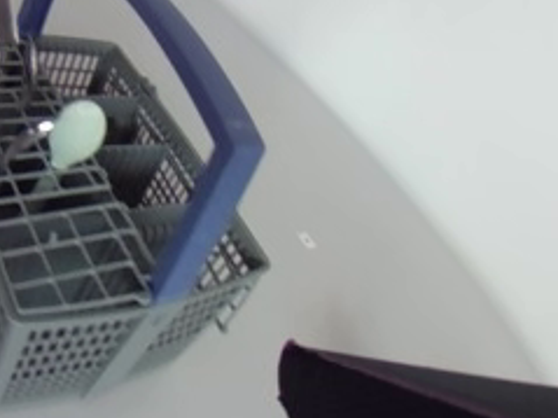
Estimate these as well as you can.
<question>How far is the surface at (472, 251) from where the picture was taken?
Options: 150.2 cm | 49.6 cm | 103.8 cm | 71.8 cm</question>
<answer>71.8 cm</answer>
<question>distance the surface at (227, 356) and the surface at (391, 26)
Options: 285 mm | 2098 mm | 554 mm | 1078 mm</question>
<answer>554 mm</answer>
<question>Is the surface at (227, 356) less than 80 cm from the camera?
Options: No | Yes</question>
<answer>Yes</answer>
